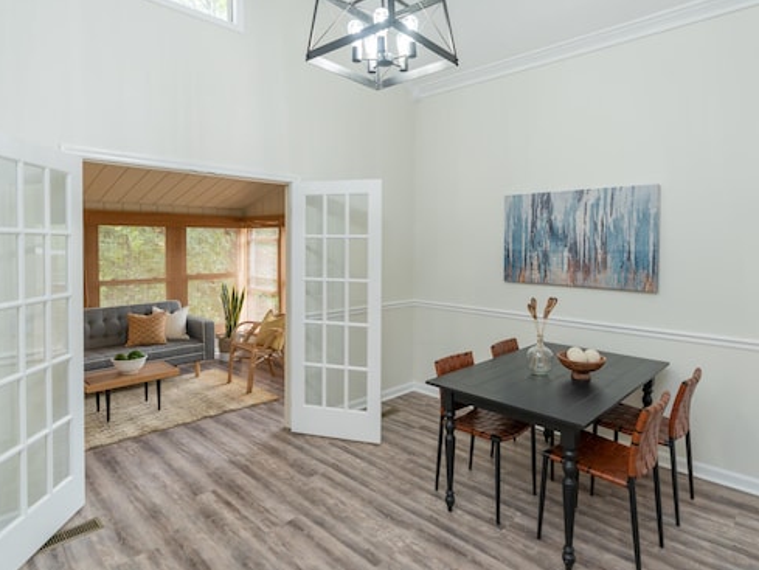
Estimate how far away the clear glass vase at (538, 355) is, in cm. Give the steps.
Edges: (537, 335), (545, 375)
True size ≈ 25.6 cm
Apparent size = √((545 − 537)² + (375 − 335)²) = 41 px
Focal length ≈ 470 px
Distance = focal length × true size / apparent size = 470 × 25.6 / 41 = 293.5 cm
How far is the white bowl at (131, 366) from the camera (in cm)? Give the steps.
Edges: (113, 367), (145, 364)
True size ≈ 29.2 cm
Apparent size = √((145 − 113)² + (367 − 364)²) = 32 px
Distance = focal length × true size / apparent size = 470 × 29.2 / 32 = 428.9 cm
